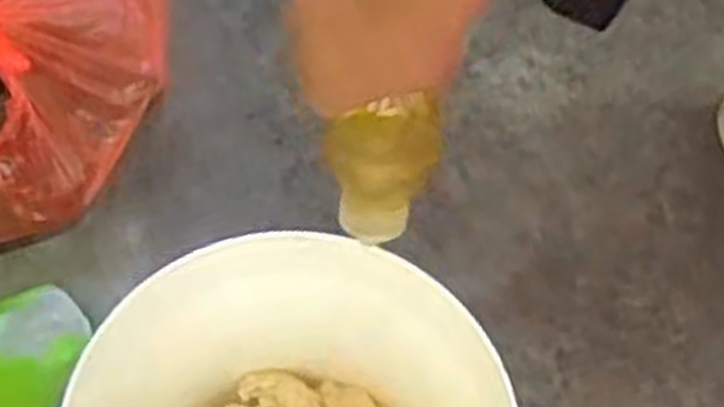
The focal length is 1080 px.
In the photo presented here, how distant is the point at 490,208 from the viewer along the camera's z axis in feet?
3.760

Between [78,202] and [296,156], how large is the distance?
0.253 metres

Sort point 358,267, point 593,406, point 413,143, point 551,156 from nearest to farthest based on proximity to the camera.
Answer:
1. point 413,143
2. point 358,267
3. point 593,406
4. point 551,156

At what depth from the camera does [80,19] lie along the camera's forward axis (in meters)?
1.055

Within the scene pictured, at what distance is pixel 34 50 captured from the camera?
3.335 feet

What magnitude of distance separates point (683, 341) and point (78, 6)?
69.9cm

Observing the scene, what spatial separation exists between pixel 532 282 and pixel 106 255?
0.442m

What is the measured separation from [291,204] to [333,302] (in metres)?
0.344

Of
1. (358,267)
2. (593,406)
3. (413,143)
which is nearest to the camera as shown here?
(413,143)

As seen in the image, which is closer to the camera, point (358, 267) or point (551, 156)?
point (358, 267)

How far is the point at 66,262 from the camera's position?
1.090m

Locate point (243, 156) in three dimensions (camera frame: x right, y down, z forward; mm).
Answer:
(-129, -50, 1167)

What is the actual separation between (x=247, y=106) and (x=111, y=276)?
9.84 inches

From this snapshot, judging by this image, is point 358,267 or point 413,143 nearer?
point 413,143

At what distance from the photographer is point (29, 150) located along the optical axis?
100.9cm

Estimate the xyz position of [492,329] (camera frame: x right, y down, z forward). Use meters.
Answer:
(0.132, 0.128, 1.089)

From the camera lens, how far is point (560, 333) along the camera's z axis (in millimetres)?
1106

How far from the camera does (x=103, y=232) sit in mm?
1108

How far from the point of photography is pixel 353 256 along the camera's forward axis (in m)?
0.755

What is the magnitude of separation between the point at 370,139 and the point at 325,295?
25.6 cm

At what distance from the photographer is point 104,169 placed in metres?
1.053

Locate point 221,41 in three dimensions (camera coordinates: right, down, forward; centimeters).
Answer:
(-16.1, -18.4, 123.6)
